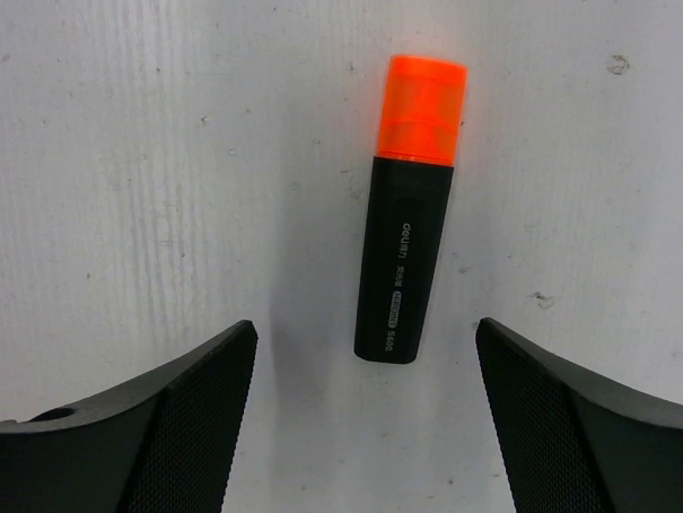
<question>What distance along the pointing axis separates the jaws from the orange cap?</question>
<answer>Along where the gripper points, the separation between its tips and the orange cap is 49 mm.</answer>
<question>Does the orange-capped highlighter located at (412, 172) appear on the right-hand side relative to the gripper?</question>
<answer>Yes</answer>
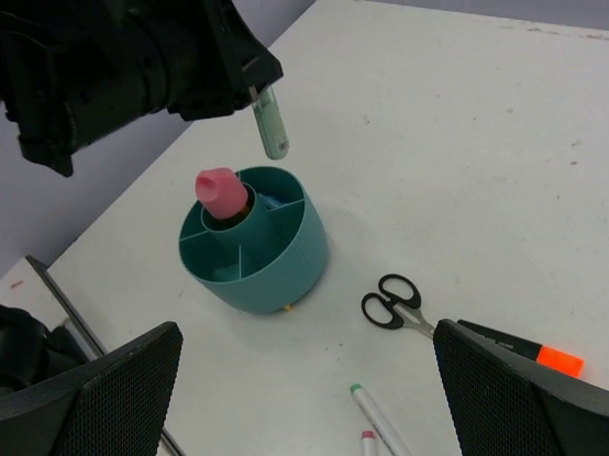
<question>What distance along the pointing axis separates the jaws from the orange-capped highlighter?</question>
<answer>Along where the gripper points, the separation between its tips and the orange-capped highlighter is 84 mm.</answer>
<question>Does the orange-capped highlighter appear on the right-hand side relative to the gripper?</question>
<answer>Yes</answer>
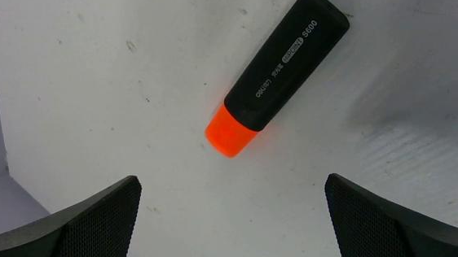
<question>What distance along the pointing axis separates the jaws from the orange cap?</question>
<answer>Along where the gripper points, the separation between its tips and the orange cap is 39 mm.</answer>
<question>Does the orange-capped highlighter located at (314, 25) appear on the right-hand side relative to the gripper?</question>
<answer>Yes</answer>
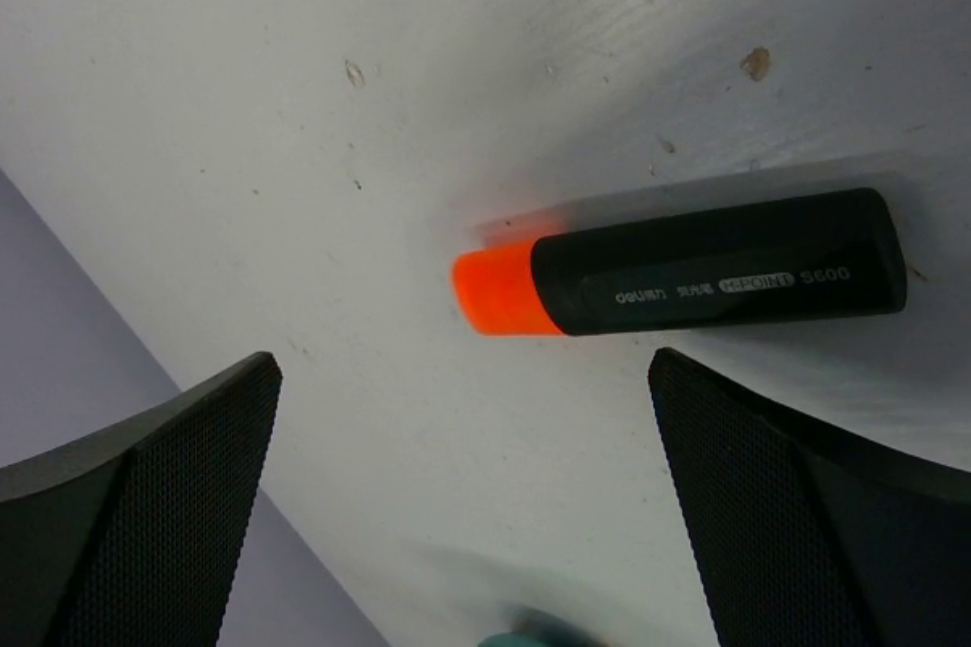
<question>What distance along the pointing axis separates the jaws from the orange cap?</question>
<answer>Along where the gripper points, the separation between its tips and the orange cap is 20 mm.</answer>
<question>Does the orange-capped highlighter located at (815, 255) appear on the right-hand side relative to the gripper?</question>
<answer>Yes</answer>
